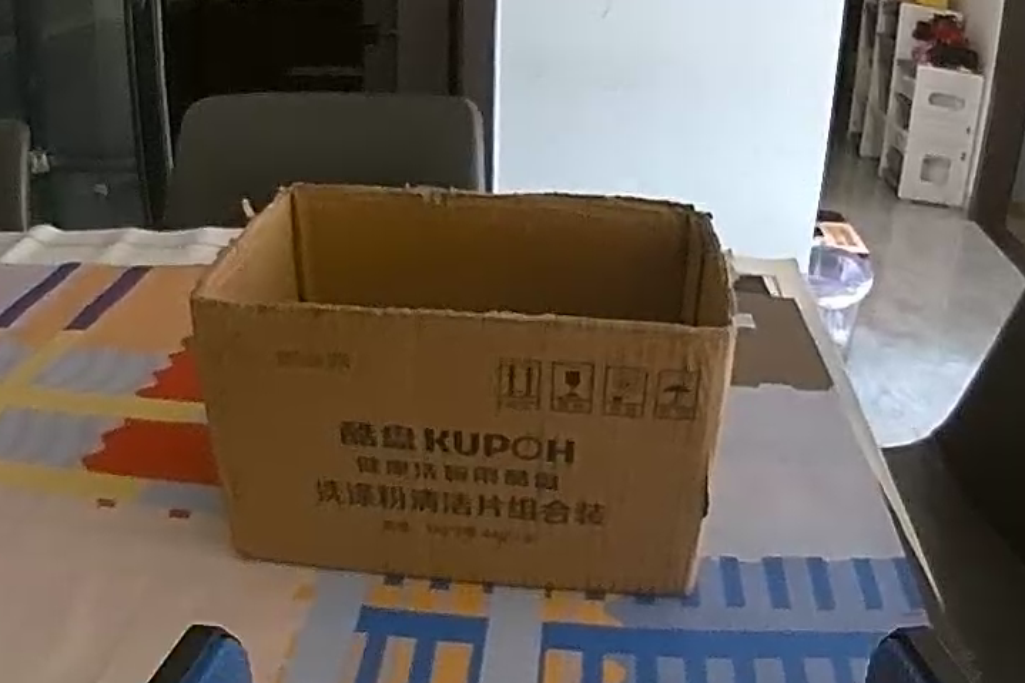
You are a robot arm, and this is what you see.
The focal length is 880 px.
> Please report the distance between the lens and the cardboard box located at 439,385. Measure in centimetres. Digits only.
36.1
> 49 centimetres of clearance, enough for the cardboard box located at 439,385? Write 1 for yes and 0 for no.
1
